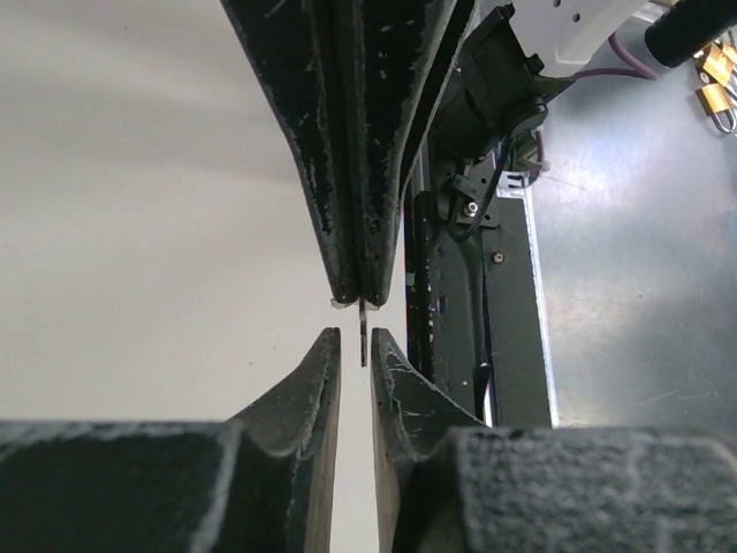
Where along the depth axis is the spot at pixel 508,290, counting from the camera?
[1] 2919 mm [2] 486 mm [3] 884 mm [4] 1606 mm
[2]

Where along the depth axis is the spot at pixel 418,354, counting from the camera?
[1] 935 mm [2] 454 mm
[2]

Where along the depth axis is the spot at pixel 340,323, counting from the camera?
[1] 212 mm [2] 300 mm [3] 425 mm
[3]

